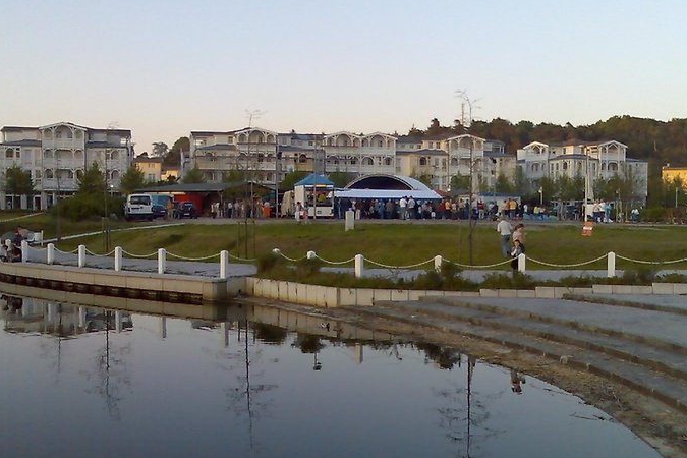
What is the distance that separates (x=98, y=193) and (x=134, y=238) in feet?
56.1

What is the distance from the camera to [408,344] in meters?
16.3

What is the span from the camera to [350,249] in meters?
29.9

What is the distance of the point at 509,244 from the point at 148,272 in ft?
38.6

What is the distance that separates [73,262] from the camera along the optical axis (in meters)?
31.9

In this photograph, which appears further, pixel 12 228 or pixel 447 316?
pixel 12 228

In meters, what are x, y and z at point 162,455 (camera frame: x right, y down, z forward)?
(-2.03, 2.54, 9.28)

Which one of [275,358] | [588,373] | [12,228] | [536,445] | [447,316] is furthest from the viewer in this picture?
[12,228]

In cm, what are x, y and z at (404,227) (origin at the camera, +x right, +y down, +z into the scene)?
(273, -7, 3696)

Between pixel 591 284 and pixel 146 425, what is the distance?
13044 mm

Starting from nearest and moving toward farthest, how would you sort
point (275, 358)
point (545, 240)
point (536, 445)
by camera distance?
1. point (536, 445)
2. point (275, 358)
3. point (545, 240)

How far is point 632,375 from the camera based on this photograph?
12.0m

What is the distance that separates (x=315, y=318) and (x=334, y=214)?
31240mm

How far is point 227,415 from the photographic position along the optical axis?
11034 millimetres

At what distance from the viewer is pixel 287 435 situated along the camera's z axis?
10054 millimetres

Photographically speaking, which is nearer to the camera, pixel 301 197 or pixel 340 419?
pixel 340 419

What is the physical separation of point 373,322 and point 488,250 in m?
10.4

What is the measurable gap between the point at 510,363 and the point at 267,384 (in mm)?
4123

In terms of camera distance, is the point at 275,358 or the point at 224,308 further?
the point at 224,308

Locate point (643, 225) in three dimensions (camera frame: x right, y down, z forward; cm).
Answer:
(1605, -19, 4418)

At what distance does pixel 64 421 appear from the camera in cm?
1078

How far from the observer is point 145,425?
34.6ft

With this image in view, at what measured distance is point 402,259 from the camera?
27.7 meters
